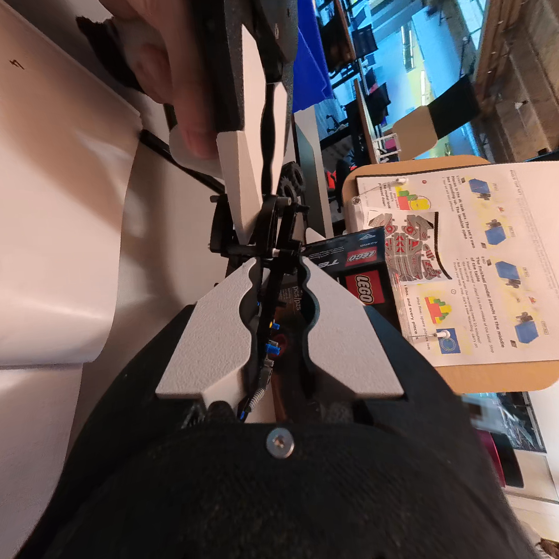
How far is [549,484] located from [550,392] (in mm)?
1846

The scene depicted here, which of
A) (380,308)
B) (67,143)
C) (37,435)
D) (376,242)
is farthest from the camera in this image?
(376,242)

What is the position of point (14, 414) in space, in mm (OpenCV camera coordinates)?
(-116, 59, 102)

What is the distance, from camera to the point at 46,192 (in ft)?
0.414

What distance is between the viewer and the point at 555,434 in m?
4.789

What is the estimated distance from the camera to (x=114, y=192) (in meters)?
0.158

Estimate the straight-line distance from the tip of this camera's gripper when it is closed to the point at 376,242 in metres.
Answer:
0.141

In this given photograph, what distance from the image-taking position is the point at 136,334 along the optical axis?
0.153 metres

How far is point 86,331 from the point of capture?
11.2cm

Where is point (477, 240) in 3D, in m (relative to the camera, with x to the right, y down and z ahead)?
(0.279, -0.056, 0.331)

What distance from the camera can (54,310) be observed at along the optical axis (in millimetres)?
104

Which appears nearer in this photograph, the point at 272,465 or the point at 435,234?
the point at 272,465

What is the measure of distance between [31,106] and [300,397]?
0.951 ft

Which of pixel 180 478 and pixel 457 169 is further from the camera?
pixel 457 169

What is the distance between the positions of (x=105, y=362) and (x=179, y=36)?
6.64 inches

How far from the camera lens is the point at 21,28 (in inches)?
5.22

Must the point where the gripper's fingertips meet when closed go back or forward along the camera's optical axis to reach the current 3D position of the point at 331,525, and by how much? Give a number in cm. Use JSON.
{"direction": "back", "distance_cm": 11.3}

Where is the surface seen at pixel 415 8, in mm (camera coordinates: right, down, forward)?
(2683, -5352, 4633)

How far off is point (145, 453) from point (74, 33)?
9.96 inches

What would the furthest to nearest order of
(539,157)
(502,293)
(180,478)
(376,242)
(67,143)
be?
(539,157)
(502,293)
(376,242)
(67,143)
(180,478)

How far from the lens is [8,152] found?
0.383 feet

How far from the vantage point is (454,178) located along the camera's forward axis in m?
0.358

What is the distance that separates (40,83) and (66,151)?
3.9 centimetres

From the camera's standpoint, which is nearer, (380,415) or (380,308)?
(380,415)

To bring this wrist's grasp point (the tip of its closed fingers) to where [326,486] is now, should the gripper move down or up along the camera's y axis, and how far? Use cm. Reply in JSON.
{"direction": "down", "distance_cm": 5.3}

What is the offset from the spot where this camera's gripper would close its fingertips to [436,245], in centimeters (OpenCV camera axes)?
(22.4, -3.3, 18.1)

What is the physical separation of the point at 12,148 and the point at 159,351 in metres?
0.139
